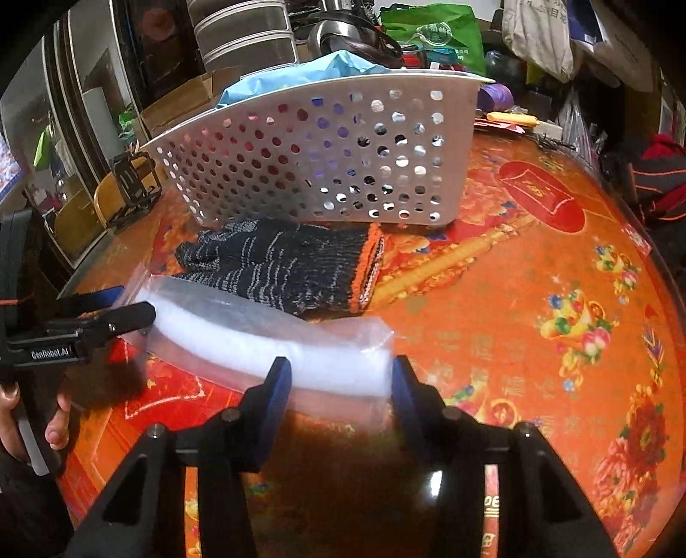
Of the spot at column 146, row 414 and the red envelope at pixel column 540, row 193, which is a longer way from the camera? The red envelope at pixel column 540, row 193
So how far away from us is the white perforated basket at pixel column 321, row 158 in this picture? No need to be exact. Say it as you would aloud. One hundred sixty millimetres
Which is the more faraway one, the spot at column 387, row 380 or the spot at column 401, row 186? The spot at column 401, row 186
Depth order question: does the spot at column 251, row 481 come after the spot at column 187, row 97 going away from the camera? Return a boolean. False
